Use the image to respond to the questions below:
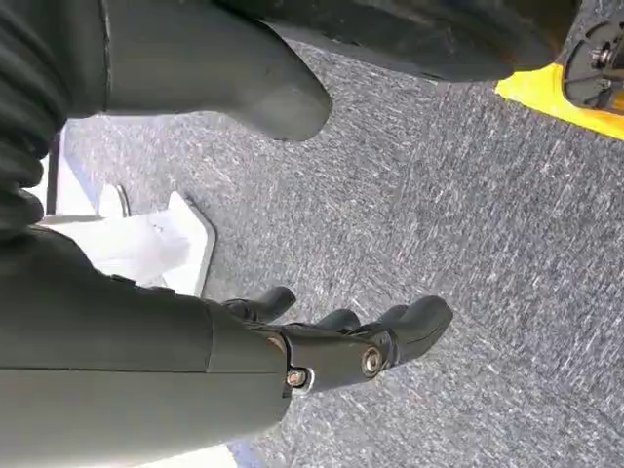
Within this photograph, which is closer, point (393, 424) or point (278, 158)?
point (393, 424)

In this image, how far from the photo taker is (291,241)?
3.589ft

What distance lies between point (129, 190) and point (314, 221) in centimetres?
137.5

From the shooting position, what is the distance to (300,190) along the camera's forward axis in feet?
3.451

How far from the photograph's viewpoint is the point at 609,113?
0.534 m

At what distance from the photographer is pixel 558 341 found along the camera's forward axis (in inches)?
23.71

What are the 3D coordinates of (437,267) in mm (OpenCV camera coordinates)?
(230, 62, 759)

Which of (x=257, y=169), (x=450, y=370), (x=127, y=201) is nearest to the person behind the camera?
(x=450, y=370)

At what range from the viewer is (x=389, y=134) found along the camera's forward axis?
0.824 m

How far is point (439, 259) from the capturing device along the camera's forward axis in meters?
0.755

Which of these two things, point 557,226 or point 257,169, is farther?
point 257,169

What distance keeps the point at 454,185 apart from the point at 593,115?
0.231m

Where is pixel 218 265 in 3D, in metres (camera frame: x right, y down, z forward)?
(-0.303, 0.105, 1.410)

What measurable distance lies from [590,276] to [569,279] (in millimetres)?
28

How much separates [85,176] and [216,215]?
67.48 inches

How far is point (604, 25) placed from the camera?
0.520 meters

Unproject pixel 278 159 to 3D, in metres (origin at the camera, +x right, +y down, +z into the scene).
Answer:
(-0.085, -0.195, 1.116)

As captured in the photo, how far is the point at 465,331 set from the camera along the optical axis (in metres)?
0.722

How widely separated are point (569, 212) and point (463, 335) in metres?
0.276

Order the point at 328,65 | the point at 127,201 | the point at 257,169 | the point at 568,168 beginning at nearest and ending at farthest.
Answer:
1. the point at 568,168
2. the point at 328,65
3. the point at 257,169
4. the point at 127,201

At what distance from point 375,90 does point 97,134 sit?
80.58 inches

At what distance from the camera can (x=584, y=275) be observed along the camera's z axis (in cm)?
57.0

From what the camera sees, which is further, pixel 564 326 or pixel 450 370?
pixel 450 370
